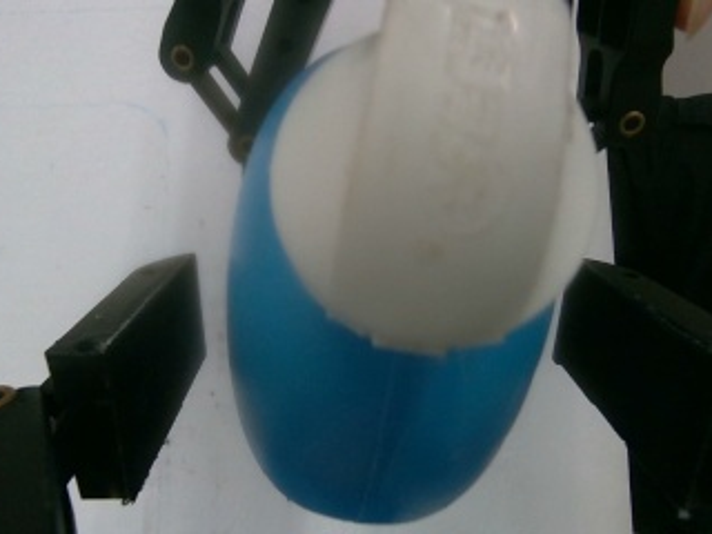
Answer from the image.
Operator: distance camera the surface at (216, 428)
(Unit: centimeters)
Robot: Roughly 30.4 cm
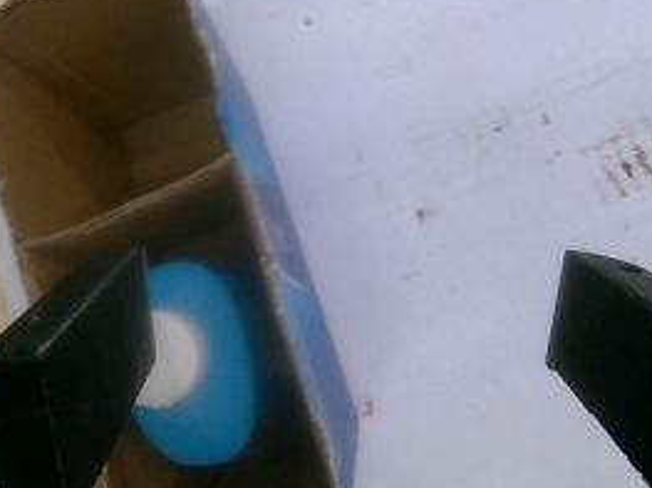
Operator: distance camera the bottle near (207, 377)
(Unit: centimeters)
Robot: Roughly 20.4 cm
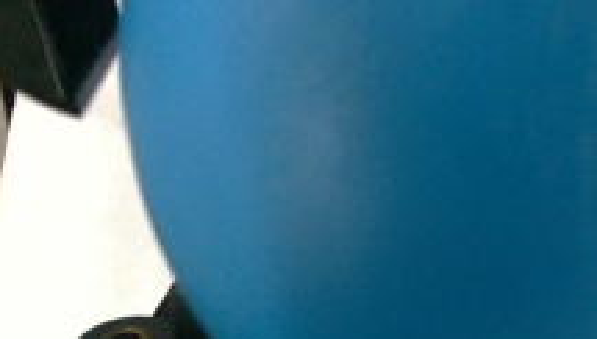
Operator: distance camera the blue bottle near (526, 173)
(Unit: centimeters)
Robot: Roughly 4.5 cm
